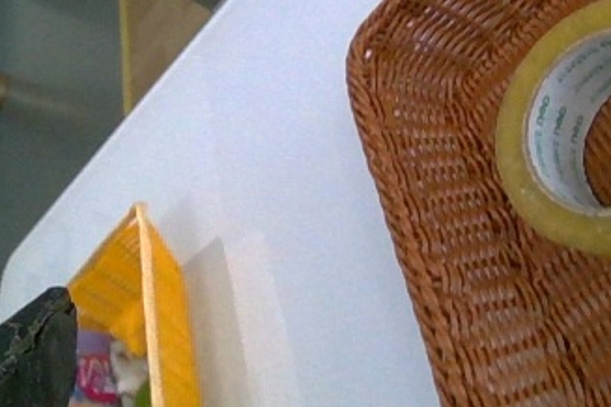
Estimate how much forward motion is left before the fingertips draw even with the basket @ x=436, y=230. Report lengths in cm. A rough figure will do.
24 cm

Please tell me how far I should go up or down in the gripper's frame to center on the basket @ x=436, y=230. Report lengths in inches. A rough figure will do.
6 in down

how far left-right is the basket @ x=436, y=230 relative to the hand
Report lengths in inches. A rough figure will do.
2 in right

